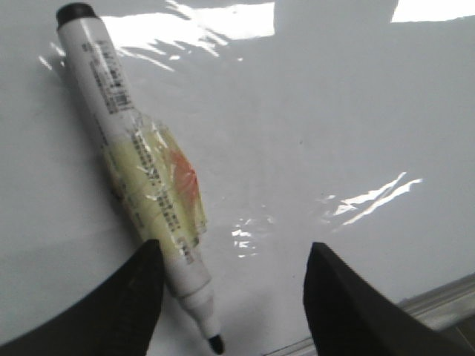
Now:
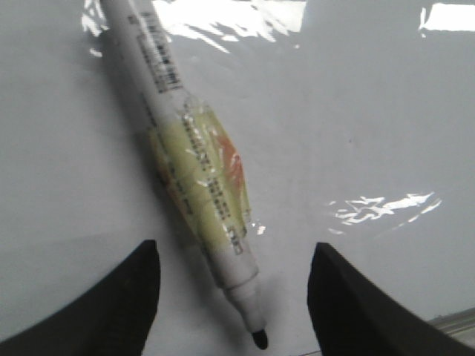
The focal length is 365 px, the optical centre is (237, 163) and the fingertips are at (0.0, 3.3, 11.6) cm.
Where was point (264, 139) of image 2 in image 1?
[217, 149]
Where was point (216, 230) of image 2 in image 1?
[166, 241]
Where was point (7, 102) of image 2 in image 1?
out of view
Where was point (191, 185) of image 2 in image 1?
[141, 200]
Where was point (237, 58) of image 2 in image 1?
[184, 76]
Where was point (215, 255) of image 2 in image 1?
[166, 265]
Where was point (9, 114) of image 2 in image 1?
out of view
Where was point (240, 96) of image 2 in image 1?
[190, 112]
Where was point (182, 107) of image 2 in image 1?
[133, 126]
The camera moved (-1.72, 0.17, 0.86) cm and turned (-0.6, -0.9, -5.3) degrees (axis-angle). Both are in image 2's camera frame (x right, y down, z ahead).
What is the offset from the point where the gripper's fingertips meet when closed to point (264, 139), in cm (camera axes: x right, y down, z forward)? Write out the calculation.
In image 1: (217, 149)
Lens distortion: small
Without the rotation = (217, 149) rotated by (0.6, 0.9, 5.3) degrees = (224, 144)
Parallax in x = 224 - 264 = -40 px
Pixels from centre = 224 - 237 = -13 px
Depth = (focal length × move right - pixels from centre × move ahead) / parallax = (365 × (-1.72) - (-13) × 0.86) / (-40) = (-627.8 - (-11.18)) / (-40) = -616.62 / (-40) = 15.4 cm
Right of the camera = (x - centre x) × depth / focal length = (264 - 237) × 15.4 / 365 = 1.1 cm
Down from the camera = (y - centre y) × depth / focal length = (139 - 163) × 15.4 / 365 = -1.0 cm
From the fingertips = (right, down, depth) - fingertips = (1.1, -1.0, 15.4) - (0.0, 3.3, 11.6) = (1.1, -4.3, 3.8) cm
If I closed now, would that point be between the fingertips? no
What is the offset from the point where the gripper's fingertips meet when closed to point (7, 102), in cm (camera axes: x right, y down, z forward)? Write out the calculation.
In image 1: out of view, so can't triangulate
Depth ≈ 12.4 cm
Right of the camera = (x - centre x) × depth / focal length = (7 - 237) × 12.4 / 365 = -7.8 cm
Down from the camera = (y - centre y) × depth / focal length = (102 - 163) × 12.4 / 365 = -2.1 cm
From the fingertips = (right, down, depth) - fingertips = (-7.8, -2.1, 12.4) - (0.0, 3.3, 11.6) = (-7.8, -5.4, 0.8) cm
If I closed now, would that point be between the fingertips? no
